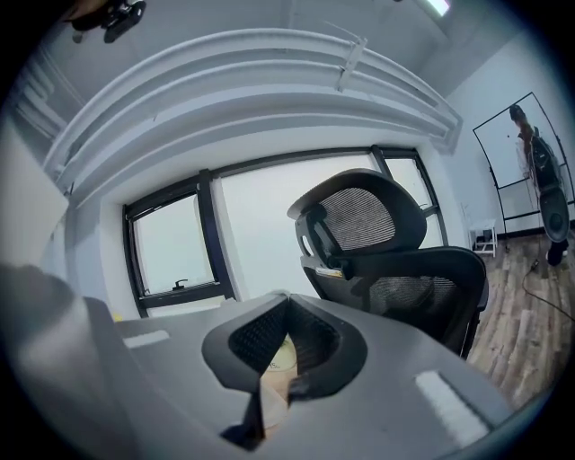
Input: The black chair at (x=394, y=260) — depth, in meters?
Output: 0.171 meters
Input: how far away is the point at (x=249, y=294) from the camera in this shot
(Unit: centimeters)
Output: 92.0 centimeters
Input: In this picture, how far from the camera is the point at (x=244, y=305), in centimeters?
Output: 8.3 centimeters
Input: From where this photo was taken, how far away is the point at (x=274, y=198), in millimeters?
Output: 1038 millimeters
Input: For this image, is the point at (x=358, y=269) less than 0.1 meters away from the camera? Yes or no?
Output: no
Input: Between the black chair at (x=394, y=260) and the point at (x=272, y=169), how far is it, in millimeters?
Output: 1087 millimeters
